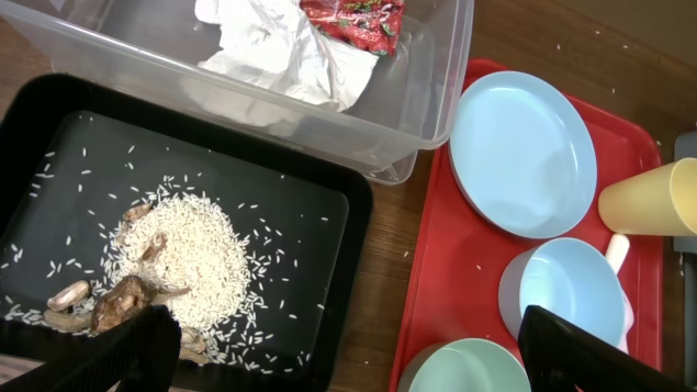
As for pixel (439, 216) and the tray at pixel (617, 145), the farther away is the tray at pixel (617, 145).
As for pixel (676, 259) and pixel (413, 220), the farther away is pixel (676, 259).
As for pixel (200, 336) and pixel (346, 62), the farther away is pixel (346, 62).
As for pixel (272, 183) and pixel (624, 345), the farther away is pixel (624, 345).
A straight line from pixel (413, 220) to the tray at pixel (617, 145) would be 30.2 cm long.
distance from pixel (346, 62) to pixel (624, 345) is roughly 41.6 cm
